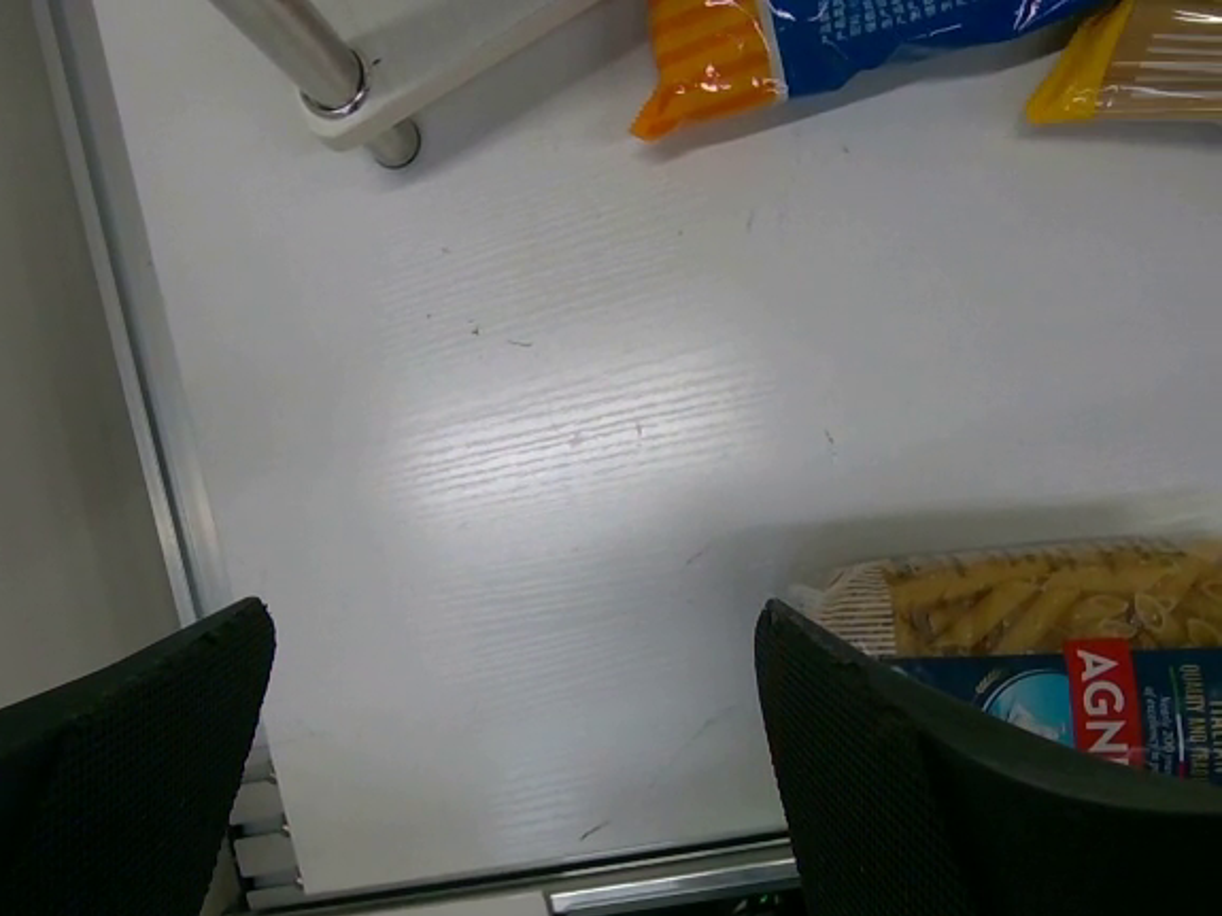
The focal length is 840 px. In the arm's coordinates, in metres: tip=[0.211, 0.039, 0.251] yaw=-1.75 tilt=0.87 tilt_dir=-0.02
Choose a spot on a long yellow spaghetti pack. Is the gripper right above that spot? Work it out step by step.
Long yellow spaghetti pack: pixel (1144, 62)
Spot straight below the gripper: (626, 541)
Offset right in the picture: about 0.199 m
Offset up in the picture: about 0.190 m
Picture right, in the arm's axes = (cos(yaw), sin(yaw)) = (cos(-1.75), sin(-1.75)) = (-0.178, -0.984)
Picture up, in the arm's axes = (-sin(yaw), cos(yaw)) = (0.984, -0.178)
Move = offset right * picture right + offset up * picture up = 0.199 * (-0.178, -0.984) + 0.190 * (0.984, -0.178) = (0.152, -0.230) m
Target = tip + move = (0.211, 0.039) + (0.152, -0.230) = (0.363, -0.191) m
Length of the move = sqrt(0.152^2 + (-0.230)^2) = 0.276 m
Lined up (within 0.02 m)? 0.276 >= 0.02, so no
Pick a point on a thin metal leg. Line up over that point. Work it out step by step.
Thin metal leg: pixel (290, 30)
Spot straight below the gripper: (626, 541)
Offset right in the picture: about -0.105 m
Offset up in the picture: about 0.178 m
Picture right, in the arm's axes = (cos(yaw), sin(yaw)) = (cos(-1.75), sin(-1.75)) = (-0.178, -0.984)
Picture up, in the arm's axes = (-sin(yaw), cos(yaw)) = (0.984, -0.178)
Move = offset right * picture right + offset up * picture up = -0.105 * (-0.178, -0.984) + 0.178 * (0.984, -0.178) = (0.194, 0.072) m
Target = tip + move = (0.211, 0.039) + (0.194, 0.072) = (0.405, 0.111) m
Length of the move = sqrt(0.194^2 + 0.072^2) = 0.207 m
Lined up before the move (within 0.02 m)? 0.207 >= 0.02, so no
